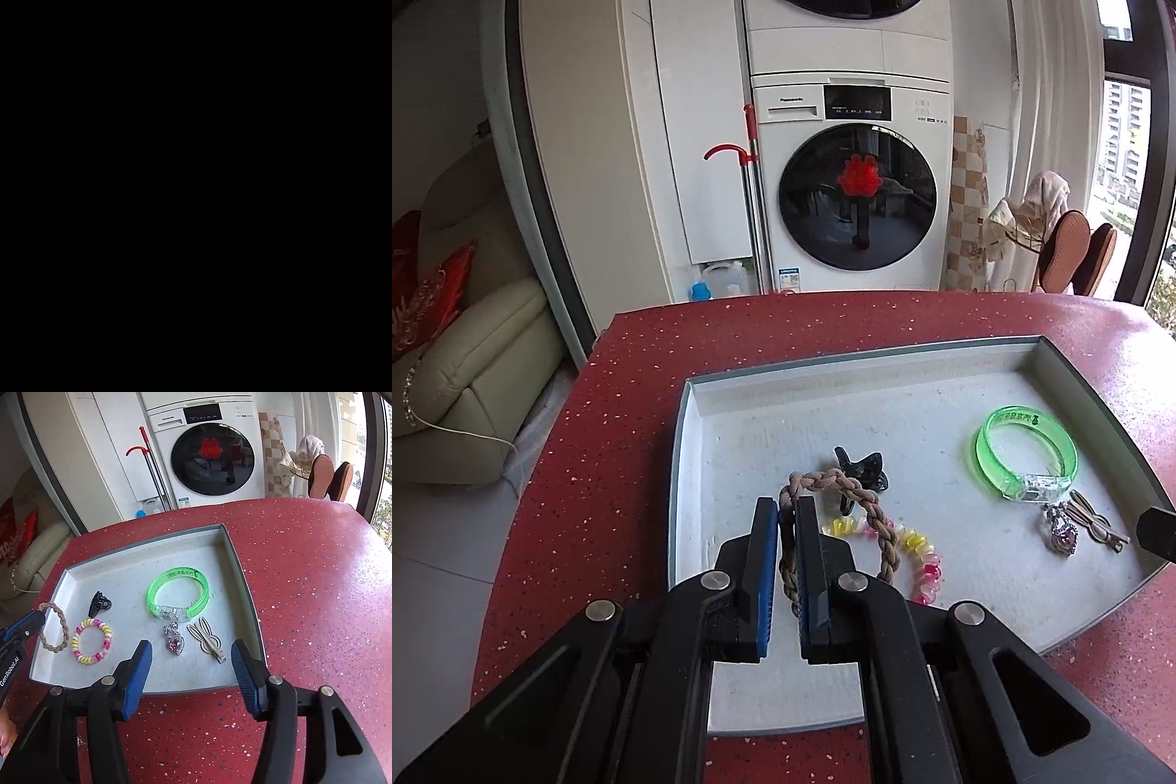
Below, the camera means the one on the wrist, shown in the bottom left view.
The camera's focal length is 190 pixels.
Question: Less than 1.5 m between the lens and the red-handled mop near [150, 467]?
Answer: Yes

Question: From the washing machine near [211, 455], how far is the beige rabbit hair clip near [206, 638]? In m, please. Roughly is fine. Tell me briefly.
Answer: 1.09 m or so.

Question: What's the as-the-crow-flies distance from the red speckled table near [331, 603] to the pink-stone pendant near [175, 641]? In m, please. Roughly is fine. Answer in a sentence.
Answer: The distance is about 0.19 m.

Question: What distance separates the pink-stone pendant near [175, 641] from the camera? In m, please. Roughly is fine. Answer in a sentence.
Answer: I'd say 0.18 m.

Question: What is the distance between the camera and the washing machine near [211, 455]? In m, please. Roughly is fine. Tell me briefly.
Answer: About 0.89 m from the camera.

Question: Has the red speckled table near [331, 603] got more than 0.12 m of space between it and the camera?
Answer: Yes

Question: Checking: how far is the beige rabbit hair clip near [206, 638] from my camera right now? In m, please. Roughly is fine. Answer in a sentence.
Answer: The beige rabbit hair clip near [206, 638] sits about 0.18 m away.

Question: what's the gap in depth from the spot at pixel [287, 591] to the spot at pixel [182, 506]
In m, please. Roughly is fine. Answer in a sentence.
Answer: It's 0.98 m farther away.

